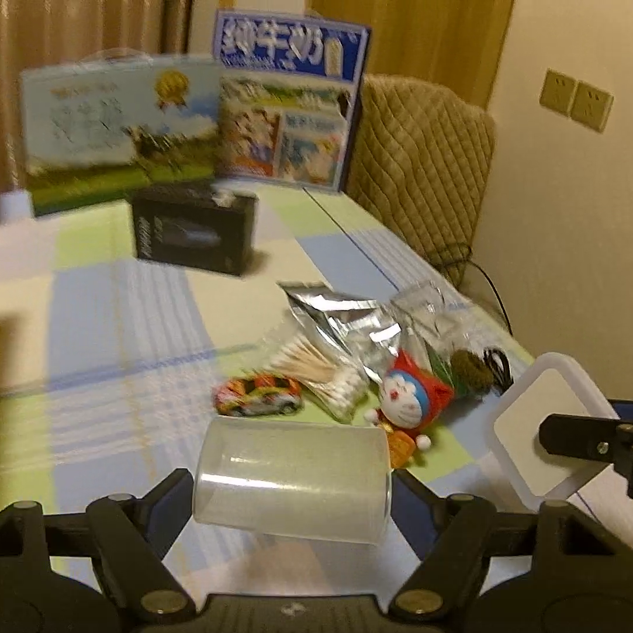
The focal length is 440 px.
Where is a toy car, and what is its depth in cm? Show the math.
Location: (259, 394)
Endpoints: (213, 397), (300, 392)
Size in the image = √((300 − 213)² + (397 − 392)²) = 87 px
Real size ≈ 6.3 cm
Depth = focal length × real size / size in the image = 440 × 6.3 / 87 = 31.9 cm
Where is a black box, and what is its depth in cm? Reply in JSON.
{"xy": [197, 225], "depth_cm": 40.7}
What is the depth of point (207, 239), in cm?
41.6
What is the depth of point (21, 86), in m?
0.360
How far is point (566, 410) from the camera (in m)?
0.169
